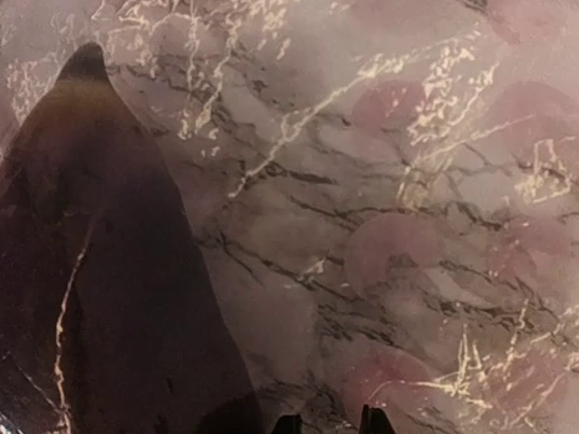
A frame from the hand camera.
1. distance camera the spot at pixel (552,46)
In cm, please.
10.8
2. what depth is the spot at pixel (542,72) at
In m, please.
0.109
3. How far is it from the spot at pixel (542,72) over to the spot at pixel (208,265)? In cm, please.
11.7
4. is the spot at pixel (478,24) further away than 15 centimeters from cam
No
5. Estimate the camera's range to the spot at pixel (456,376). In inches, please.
4.4
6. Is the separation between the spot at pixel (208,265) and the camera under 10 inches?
Yes
